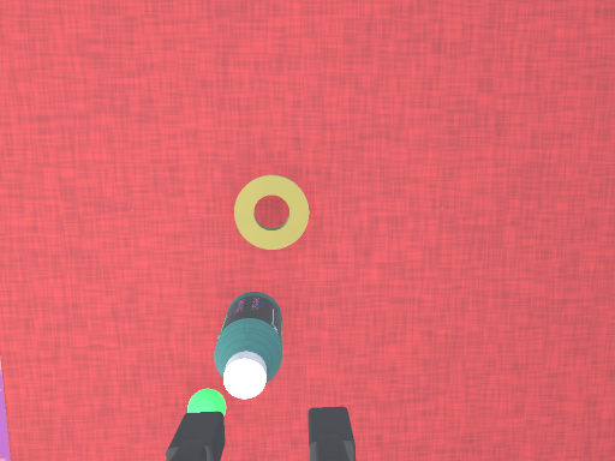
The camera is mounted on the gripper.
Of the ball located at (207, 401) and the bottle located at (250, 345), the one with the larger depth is the ball.
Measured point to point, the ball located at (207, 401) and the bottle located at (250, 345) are 12.5 cm apart.
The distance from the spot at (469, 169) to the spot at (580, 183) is 10.9 cm.
